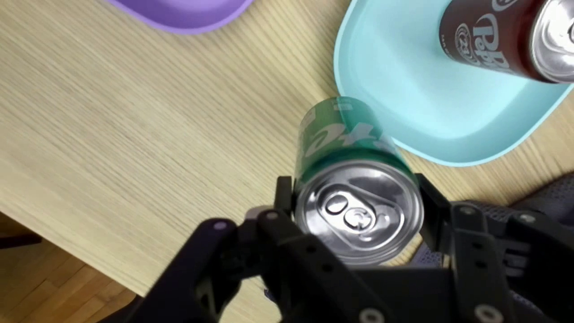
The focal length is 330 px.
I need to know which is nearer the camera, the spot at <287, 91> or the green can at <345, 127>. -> green can at <345, 127>
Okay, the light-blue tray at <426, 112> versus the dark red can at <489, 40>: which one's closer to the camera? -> dark red can
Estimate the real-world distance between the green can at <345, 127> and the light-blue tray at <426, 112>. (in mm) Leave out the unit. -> 156
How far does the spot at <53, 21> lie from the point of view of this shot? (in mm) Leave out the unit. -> 257
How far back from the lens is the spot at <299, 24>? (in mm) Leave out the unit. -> 262
